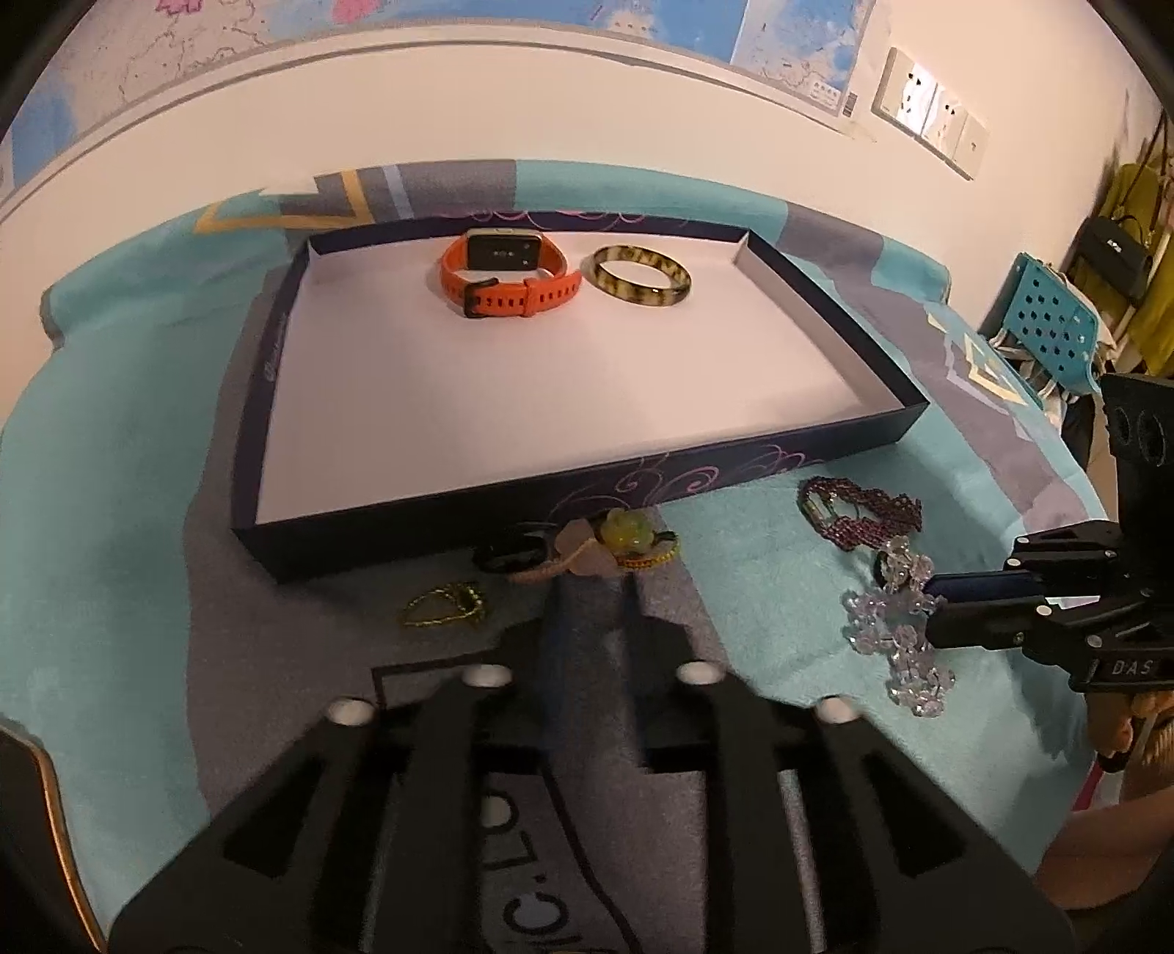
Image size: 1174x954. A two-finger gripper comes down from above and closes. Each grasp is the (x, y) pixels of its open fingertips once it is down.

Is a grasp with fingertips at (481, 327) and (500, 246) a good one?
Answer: No

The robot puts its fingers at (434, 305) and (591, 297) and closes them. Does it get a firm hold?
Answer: Yes

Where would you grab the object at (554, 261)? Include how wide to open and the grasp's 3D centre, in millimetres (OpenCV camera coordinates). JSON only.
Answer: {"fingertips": [[423, 279], [594, 287]], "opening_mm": 90, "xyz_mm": [-42, -100, 216]}

